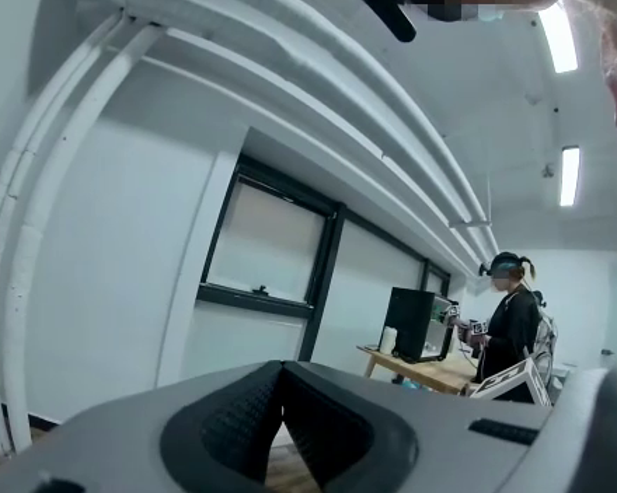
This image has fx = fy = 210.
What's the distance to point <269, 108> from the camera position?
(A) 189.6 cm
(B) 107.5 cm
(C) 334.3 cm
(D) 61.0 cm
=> (B) 107.5 cm
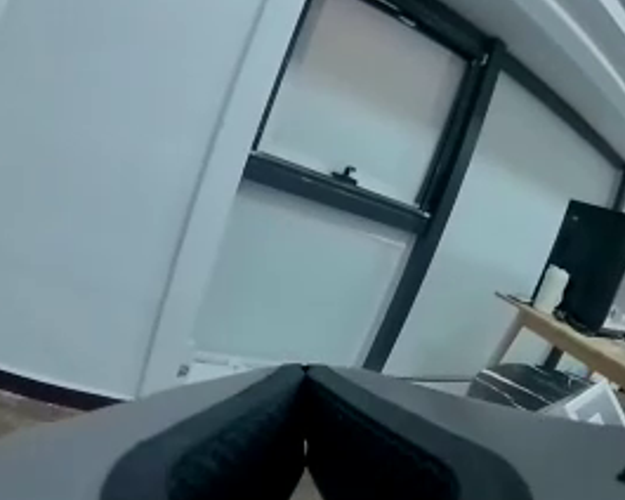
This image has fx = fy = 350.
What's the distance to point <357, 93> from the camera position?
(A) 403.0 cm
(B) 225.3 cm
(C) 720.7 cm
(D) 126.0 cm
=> (D) 126.0 cm
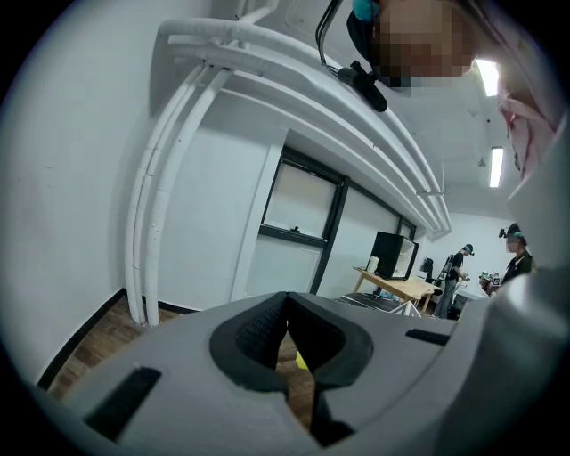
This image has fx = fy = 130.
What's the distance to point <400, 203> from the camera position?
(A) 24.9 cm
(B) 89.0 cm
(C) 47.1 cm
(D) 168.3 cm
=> (D) 168.3 cm
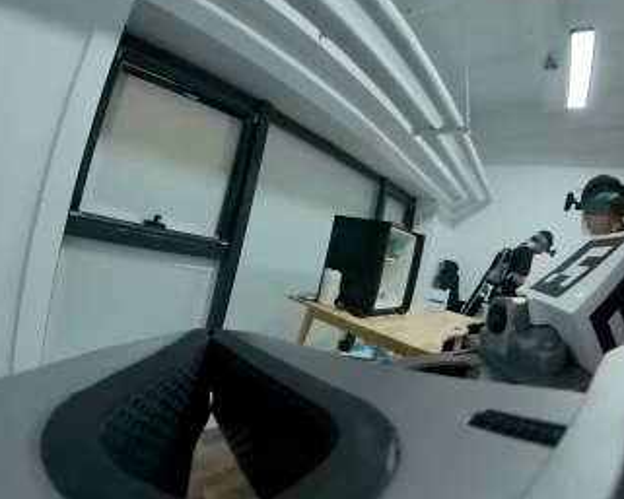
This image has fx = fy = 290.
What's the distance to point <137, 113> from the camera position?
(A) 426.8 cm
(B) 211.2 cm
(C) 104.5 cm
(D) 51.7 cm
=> (C) 104.5 cm
